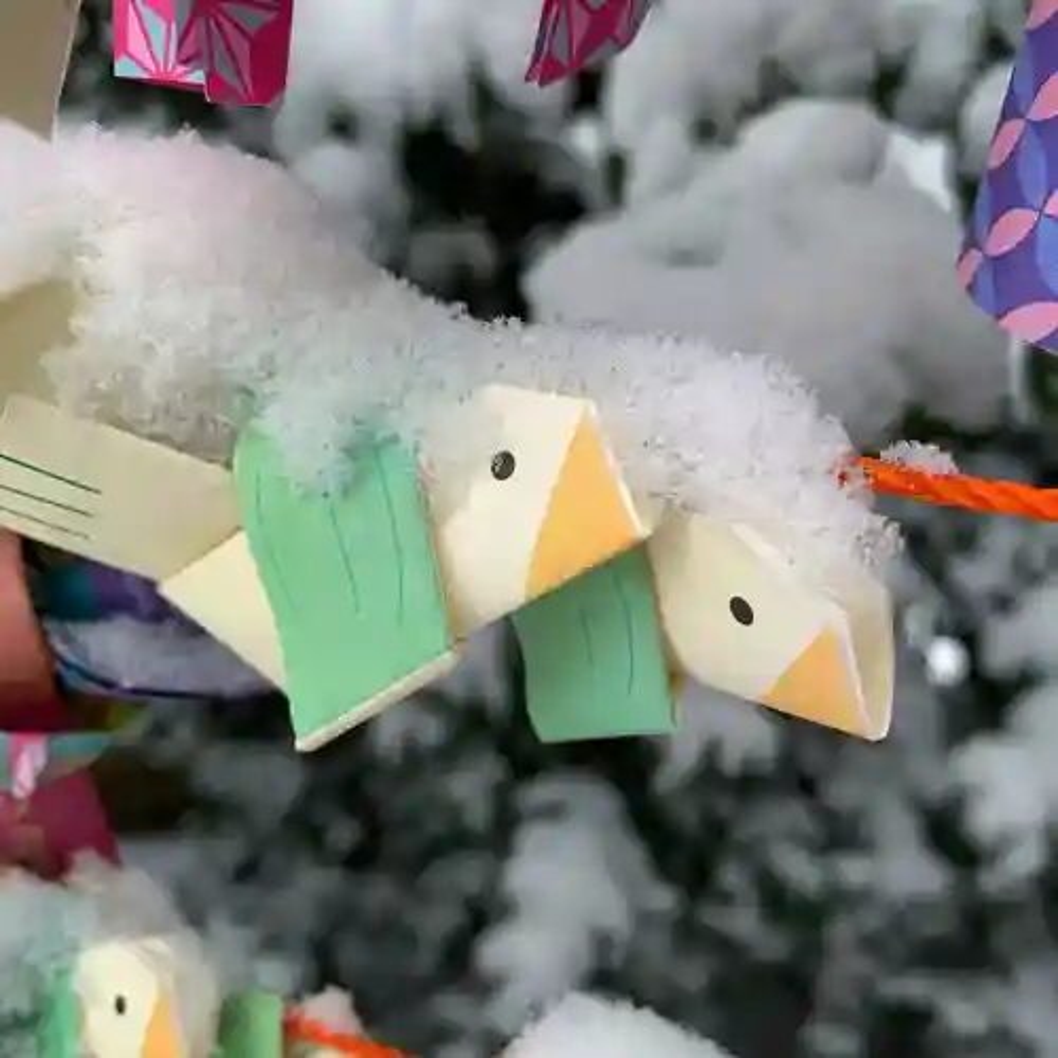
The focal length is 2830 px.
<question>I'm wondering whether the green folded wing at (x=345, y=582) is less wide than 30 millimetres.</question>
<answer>yes</answer>
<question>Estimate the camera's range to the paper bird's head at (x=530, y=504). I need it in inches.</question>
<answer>Depth: 9.8 inches.</answer>
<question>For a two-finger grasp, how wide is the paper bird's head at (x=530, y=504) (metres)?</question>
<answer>I'd put it at 0.018 metres.</answer>
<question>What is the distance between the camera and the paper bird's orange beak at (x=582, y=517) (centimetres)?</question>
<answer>That's 24.5 centimetres.</answer>
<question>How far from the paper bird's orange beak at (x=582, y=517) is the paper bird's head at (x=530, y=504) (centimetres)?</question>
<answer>Close to 0.6 centimetres.</answer>
